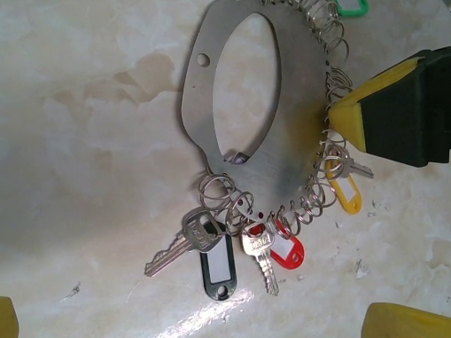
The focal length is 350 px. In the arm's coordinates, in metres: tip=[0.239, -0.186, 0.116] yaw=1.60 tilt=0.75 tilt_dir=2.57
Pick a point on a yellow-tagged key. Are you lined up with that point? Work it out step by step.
Yellow-tagged key: pixel (346, 193)
Going straight down, the gripper lands at: (99, 278)
Gap right in the image ~ 0.188 m
Gap up in the image ~ 0.057 m
Image right, in the arm's axes = (cos(yaw), sin(yaw)) = (cos(1.60), sin(1.60)) = (-0.029, 1.000)
Image up, in the arm's axes = (-sin(yaw), cos(yaw)) = (-1.000, -0.029)
Move = gap right * image right + gap up * image up = 0.188 * (-0.029, 1.000) + 0.057 * (-1.000, -0.029) = (-0.062, 0.186) m
Goal = tip + move = (0.239, -0.186) + (-0.062, 0.186) = (0.177, 0.000) m
Distance to move = sqrt((-0.062)**2 + 0.186**2) = 0.196 m
Lined up (within 0.02 m)? 0.196 >= 0.02, so no
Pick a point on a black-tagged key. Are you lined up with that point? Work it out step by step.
Black-tagged key: pixel (215, 271)
Going straight down, the gripper lands at: (99, 278)
Gap right in the image ~ 0.070 m
Gap up in the image ~ 0.001 m
Image right, in the arm's axes = (cos(yaw), sin(yaw)) = (cos(1.60), sin(1.60)) = (-0.029, 1.000)
Image up, in the arm's axes = (-sin(yaw), cos(yaw)) = (-1.000, -0.029)
Move = gap right * image right + gap up * image up = 0.070 * (-0.029, 1.000) + 0.001 * (-1.000, -0.029) = (-0.003, 0.070) m
Goal = tip + move = (0.239, -0.186) + (-0.003, 0.070) = (0.236, -0.116) m
Distance to move = sqrt((-0.003)**2 + 0.070**2) = 0.070 m
Lined up (within 0.02 m)? 0.070 >= 0.02, so no
